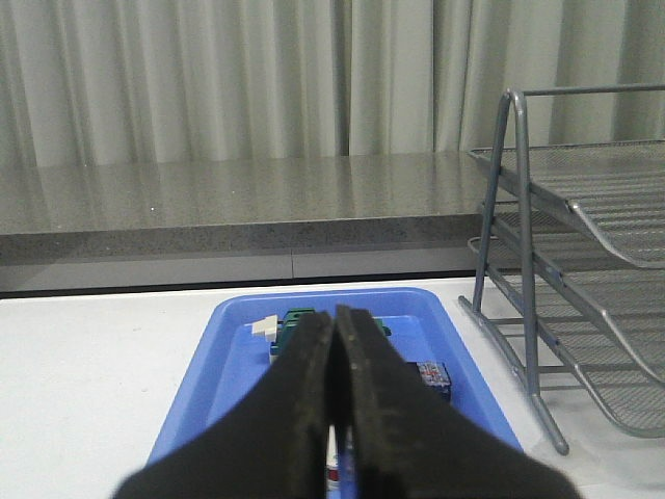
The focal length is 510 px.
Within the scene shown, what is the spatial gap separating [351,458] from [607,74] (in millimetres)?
1404

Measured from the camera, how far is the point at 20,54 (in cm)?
118.1

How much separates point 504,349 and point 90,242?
550 millimetres

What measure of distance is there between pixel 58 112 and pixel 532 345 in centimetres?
122.6

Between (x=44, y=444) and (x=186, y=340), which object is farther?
(x=186, y=340)

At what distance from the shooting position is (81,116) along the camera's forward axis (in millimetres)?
1256

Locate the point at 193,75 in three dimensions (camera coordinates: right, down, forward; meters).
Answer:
(-0.338, -0.366, 1.240)

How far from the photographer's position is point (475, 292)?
0.594 meters

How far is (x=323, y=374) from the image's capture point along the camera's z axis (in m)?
0.093

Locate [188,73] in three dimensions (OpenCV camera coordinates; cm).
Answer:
(-35.2, -37.2, 124.4)

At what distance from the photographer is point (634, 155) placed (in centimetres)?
63.8

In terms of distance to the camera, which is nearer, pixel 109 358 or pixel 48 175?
pixel 109 358

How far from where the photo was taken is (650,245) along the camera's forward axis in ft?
1.348

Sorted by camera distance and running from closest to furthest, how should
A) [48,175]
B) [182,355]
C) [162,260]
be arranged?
[182,355], [162,260], [48,175]

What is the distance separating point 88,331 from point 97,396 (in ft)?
0.502

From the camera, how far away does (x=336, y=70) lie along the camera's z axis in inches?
48.34

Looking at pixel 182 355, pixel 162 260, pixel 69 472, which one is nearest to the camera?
pixel 69 472

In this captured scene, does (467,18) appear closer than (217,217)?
No

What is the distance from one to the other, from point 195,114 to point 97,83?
23.2cm

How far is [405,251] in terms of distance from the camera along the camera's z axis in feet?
2.390

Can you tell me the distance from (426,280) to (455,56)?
707 mm

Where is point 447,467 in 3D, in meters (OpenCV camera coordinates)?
(0.014, 0.029, 0.063)

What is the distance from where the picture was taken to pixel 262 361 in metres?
0.535
